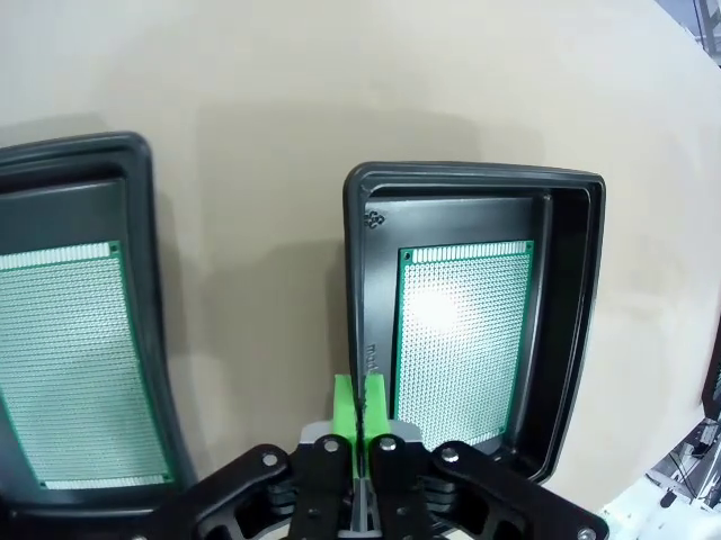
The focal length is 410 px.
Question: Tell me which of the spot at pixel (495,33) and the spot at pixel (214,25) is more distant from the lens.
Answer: The spot at pixel (495,33) sits farther back.

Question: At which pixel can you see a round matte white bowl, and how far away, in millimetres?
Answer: I can't find the round matte white bowl in this picture.

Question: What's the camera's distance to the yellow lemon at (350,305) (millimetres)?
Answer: This photo doesn't show any yellow lemon.

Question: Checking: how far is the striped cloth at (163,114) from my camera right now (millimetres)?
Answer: I don't see any striped cloth in this image.

